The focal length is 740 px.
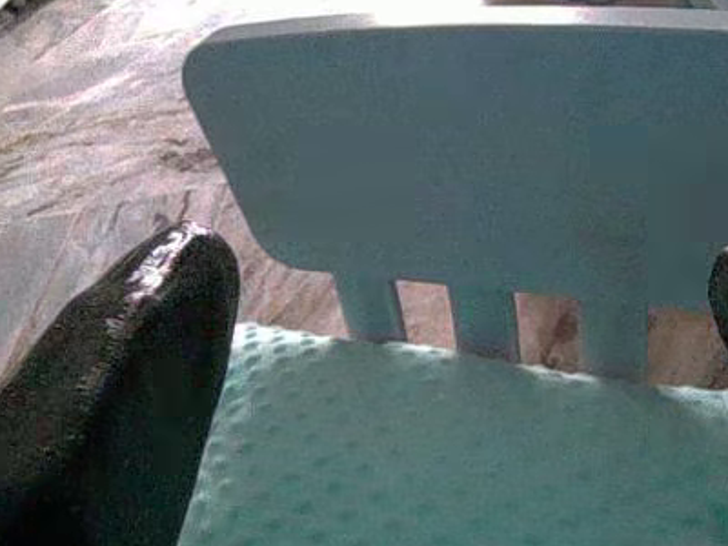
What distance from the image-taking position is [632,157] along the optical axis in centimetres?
40.1

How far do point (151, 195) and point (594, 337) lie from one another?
3.846 feet

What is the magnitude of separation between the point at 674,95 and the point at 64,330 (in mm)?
362

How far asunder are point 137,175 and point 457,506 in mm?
1295

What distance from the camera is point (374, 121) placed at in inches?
17.85

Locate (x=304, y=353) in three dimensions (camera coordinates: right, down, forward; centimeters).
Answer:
(-4.3, 5.9, 55.7)

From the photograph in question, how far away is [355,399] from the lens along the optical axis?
1.653ft

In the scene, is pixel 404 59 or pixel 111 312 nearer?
pixel 111 312

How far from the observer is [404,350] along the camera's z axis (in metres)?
0.541

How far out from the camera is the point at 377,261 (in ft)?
1.768

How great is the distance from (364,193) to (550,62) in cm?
16.2

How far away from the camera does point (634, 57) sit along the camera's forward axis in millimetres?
365

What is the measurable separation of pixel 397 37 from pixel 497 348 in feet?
0.810

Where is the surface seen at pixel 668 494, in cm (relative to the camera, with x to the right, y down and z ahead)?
(16.9, 12.2, 40.9)

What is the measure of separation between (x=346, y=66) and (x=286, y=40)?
0.133 ft

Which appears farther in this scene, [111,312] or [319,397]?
[319,397]

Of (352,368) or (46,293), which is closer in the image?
(352,368)

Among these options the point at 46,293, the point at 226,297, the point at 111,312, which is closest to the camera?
the point at 111,312

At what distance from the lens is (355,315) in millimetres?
586

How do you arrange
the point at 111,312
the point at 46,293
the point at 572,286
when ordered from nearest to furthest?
the point at 111,312 < the point at 572,286 < the point at 46,293

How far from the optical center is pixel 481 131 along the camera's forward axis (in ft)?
1.407

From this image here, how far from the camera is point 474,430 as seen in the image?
1.515ft

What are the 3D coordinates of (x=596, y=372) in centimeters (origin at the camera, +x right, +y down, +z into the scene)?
(16.6, 7.1, 52.7)
